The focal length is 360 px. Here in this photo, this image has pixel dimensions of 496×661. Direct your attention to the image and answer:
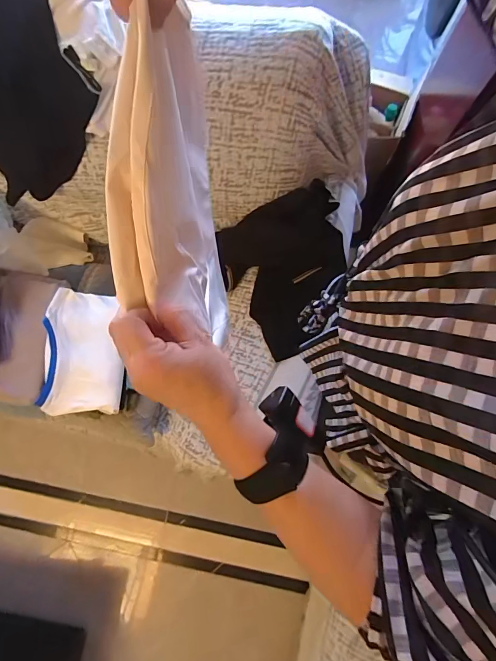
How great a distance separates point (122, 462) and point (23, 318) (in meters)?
0.801

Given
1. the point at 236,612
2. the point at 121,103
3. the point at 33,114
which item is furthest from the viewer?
the point at 236,612

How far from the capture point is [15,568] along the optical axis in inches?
55.81

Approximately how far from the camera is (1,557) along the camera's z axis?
144.9 cm

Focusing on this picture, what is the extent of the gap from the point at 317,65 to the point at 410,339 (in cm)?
68.8

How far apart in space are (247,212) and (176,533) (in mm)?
1122

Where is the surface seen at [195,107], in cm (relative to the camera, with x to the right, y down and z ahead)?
(-5.8, -24.3, 39.1)

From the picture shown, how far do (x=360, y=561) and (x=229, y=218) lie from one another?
76.7cm

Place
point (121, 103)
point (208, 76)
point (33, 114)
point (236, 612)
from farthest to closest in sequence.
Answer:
1. point (236, 612)
2. point (33, 114)
3. point (208, 76)
4. point (121, 103)

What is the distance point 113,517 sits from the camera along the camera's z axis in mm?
1350

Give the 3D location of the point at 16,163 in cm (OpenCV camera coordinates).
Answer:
(-51.7, -37.1, 80.1)

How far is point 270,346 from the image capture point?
2.827 feet

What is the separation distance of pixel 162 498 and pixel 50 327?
833 mm

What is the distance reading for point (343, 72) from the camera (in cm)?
78.7

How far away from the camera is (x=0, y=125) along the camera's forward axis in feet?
2.544

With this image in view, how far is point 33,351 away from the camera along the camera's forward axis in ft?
2.805

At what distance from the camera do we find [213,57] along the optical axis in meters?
0.692

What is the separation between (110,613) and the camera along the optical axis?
1346 millimetres

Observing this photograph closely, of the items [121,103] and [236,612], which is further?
[236,612]

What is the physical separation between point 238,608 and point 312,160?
1396 mm

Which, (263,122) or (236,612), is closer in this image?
(263,122)

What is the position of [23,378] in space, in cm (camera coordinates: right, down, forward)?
(-52.2, 11.2, 83.7)

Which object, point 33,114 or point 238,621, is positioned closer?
point 33,114
